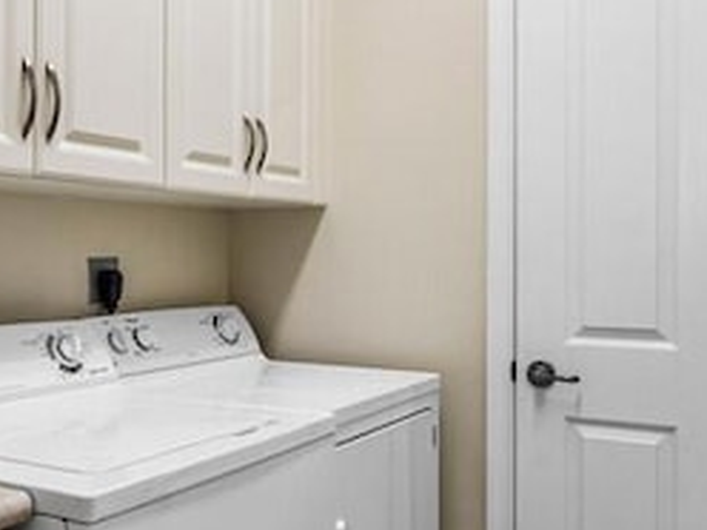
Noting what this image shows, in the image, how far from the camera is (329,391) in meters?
2.12

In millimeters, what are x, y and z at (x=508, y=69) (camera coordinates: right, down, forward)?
(373, -488, 2416)

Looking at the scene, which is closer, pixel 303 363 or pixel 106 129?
pixel 106 129

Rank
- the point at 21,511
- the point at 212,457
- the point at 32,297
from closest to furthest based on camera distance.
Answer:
the point at 21,511, the point at 212,457, the point at 32,297

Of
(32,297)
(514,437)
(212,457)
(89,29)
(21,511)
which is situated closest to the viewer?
(21,511)

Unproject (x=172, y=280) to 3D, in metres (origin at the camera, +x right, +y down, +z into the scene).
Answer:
(-0.51, 0.04, 2.54)

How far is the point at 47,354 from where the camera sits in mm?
1906

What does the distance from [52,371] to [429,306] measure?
105 cm

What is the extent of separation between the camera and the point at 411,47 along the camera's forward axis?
8.34 ft

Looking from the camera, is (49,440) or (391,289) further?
(391,289)

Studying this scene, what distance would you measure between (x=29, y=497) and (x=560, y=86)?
1673 mm

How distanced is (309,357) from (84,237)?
78cm

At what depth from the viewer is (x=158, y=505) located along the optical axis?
128 cm

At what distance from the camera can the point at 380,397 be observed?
6.83ft

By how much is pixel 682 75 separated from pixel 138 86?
1238 mm

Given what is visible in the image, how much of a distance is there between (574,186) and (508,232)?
19cm

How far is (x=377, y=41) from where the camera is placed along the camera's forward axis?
258cm

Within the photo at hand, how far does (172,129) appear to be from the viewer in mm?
1985

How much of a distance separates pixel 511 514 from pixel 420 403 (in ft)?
1.30

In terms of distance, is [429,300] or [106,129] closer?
[106,129]

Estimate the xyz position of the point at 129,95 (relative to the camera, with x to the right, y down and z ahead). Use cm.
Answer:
(-45, -34, 184)

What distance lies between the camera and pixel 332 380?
2315 millimetres

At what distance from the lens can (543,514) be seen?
2.41 m
